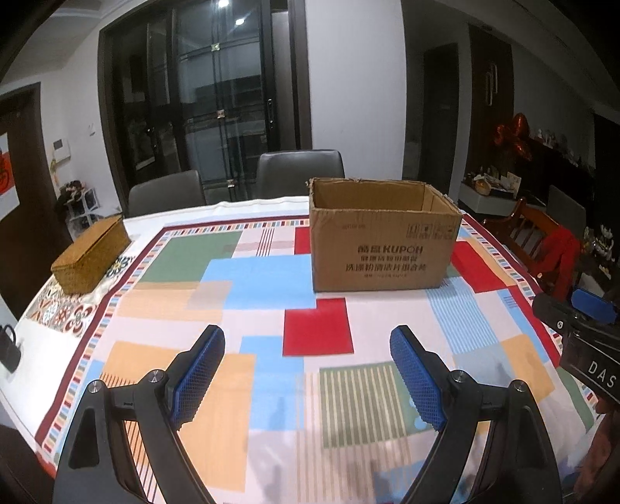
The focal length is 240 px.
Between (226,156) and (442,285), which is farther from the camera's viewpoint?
(226,156)

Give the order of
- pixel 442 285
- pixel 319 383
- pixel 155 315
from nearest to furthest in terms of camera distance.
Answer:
pixel 319 383 → pixel 155 315 → pixel 442 285

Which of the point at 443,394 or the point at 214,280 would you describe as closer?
the point at 443,394

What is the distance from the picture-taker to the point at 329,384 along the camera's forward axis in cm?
26.5

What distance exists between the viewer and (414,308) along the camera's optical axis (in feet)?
1.166

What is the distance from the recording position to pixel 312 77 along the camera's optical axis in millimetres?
1063

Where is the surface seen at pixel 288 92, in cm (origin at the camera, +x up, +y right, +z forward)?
(105.2, -11.6, 118.7)

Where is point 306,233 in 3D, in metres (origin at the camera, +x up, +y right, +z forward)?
(0.073, -0.003, 0.567)

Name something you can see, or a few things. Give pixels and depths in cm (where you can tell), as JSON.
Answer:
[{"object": "open brown cardboard box", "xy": [384, 248], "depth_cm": 33.6}, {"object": "colourful patchwork tablecloth", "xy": [271, 279], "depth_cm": 43.1}, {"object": "closed woven lidded basket", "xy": [91, 254]}]

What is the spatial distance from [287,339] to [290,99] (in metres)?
1.430

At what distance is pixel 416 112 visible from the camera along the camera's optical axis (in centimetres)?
277.8

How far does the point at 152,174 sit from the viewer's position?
1772 millimetres

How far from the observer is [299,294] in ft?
1.306

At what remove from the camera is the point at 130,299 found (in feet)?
1.286

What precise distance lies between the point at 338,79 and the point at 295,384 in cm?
146.1

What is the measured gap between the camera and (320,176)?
3.178ft

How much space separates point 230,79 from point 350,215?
4.869ft

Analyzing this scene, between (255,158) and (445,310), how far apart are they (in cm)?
149.7
